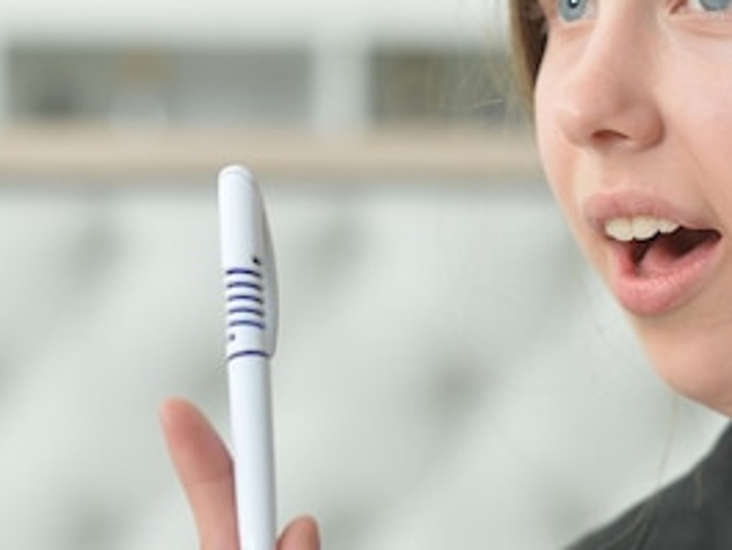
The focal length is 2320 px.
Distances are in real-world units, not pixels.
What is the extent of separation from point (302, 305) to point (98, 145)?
194mm

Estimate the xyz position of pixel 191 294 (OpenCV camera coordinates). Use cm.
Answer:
(-13, 1, 175)

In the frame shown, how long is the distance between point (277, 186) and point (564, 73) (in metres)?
0.80

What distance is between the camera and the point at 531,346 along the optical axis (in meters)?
1.80

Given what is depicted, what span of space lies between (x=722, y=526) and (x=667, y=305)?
250 millimetres

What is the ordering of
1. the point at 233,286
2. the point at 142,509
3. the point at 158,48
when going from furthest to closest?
the point at 158,48 > the point at 142,509 > the point at 233,286

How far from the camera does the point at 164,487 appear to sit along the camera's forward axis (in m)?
1.74

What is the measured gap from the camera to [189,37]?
3.30 metres

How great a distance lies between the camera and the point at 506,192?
5.94 feet

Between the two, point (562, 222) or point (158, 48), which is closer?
point (562, 222)

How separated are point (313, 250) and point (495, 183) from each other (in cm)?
15

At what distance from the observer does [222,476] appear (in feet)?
2.91

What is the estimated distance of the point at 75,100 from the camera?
11.7ft

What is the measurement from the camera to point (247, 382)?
0.83 meters

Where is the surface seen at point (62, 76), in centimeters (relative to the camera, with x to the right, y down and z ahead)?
(-46, -30, 354)

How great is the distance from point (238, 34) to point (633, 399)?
162 cm

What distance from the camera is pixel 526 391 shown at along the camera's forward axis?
1794 millimetres

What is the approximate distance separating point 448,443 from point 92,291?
11.6 inches

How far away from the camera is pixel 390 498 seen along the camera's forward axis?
1.77m

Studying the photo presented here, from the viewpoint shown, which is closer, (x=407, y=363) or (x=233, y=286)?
(x=233, y=286)

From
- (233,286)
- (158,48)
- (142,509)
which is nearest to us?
(233,286)

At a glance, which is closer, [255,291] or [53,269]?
[255,291]

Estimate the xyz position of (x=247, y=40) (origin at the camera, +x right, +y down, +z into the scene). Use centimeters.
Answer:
(-17, -33, 332)
